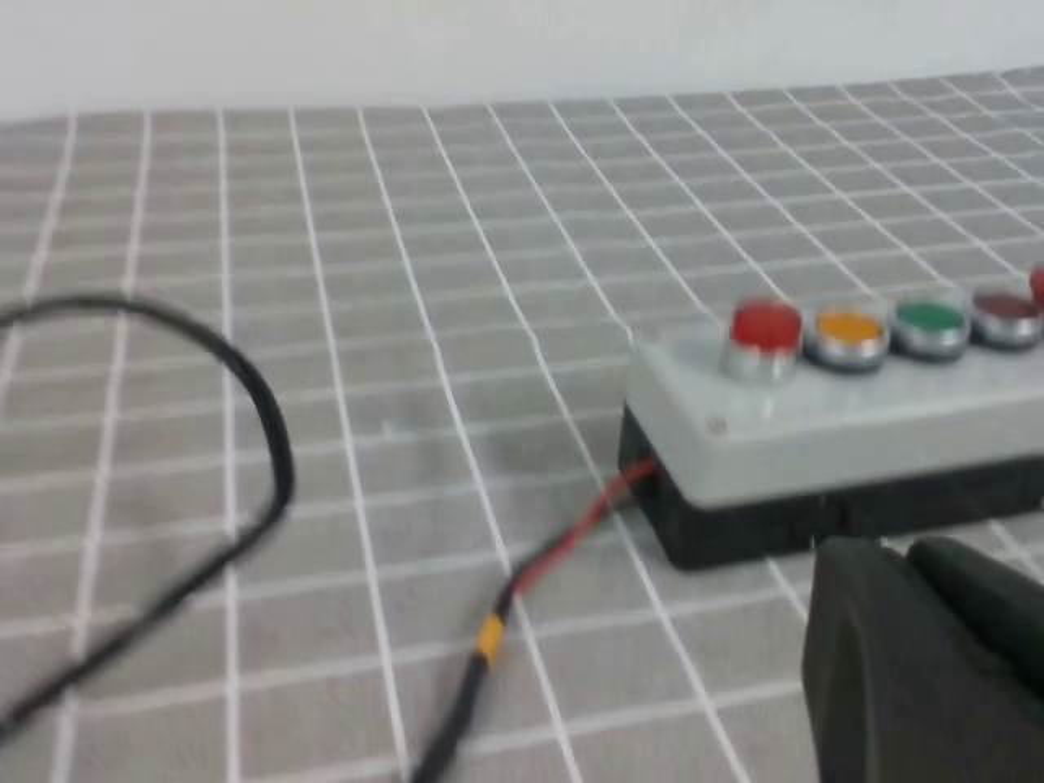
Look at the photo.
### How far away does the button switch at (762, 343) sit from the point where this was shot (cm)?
33.8 cm

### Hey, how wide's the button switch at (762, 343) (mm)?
24 mm

